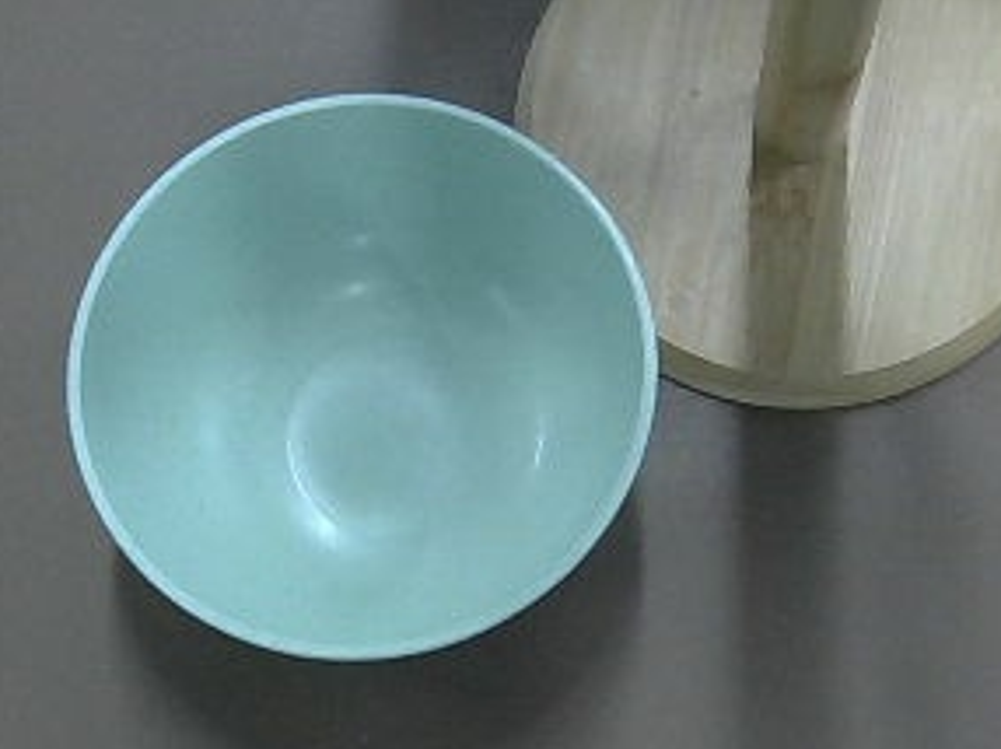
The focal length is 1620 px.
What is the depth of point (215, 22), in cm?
44.5
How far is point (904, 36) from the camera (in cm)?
42.3
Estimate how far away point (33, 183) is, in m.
0.439
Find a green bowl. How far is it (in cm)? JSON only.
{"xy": [369, 355], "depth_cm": 41.5}
